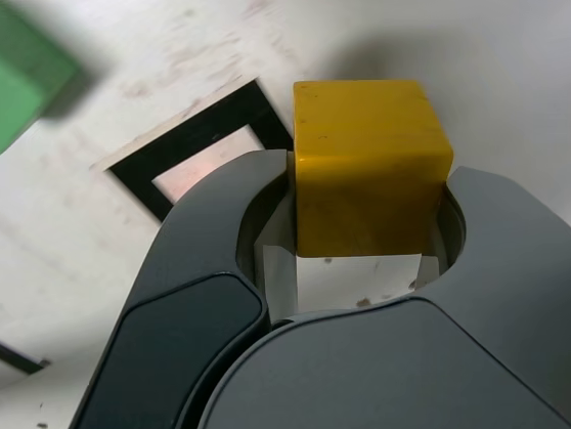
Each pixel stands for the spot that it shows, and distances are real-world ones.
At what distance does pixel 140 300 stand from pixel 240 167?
0.151 ft

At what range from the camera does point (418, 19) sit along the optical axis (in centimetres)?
17.5

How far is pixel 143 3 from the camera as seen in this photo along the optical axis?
16.5cm

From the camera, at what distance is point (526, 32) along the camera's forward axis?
18.0 cm

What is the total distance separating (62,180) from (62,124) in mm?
34

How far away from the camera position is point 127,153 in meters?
0.207

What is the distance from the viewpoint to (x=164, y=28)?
0.561ft

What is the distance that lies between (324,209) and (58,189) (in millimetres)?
177

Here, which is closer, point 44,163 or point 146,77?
point 146,77

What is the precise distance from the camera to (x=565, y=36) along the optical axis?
182mm

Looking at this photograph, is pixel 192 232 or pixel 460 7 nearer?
pixel 192 232

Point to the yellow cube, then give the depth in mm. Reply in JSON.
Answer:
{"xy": [372, 169], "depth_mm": 96}

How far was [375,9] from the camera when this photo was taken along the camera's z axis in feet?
0.561

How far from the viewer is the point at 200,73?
18.4cm

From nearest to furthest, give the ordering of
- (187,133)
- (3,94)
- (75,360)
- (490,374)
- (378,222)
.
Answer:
(490,374), (378,222), (3,94), (187,133), (75,360)

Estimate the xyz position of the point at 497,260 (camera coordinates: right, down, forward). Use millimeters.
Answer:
(38, 8, 72)

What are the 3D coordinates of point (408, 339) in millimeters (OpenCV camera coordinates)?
(18, 18, 59)

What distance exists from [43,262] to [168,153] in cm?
11.8
